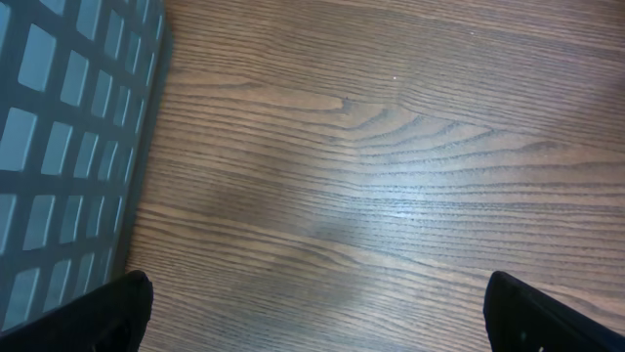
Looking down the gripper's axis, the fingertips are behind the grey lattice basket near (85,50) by 104 millimetres.
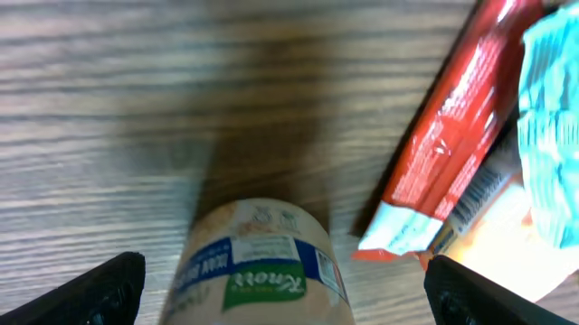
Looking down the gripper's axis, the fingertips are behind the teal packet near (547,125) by 10 millimetres.
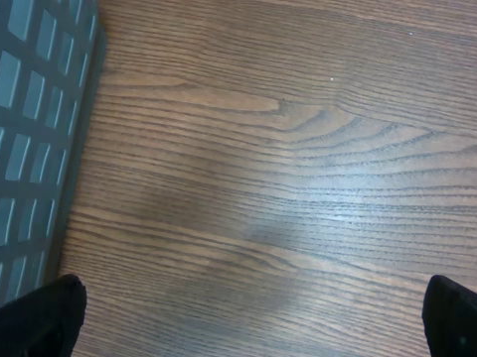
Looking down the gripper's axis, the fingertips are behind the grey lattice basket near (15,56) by 102 millimetres.
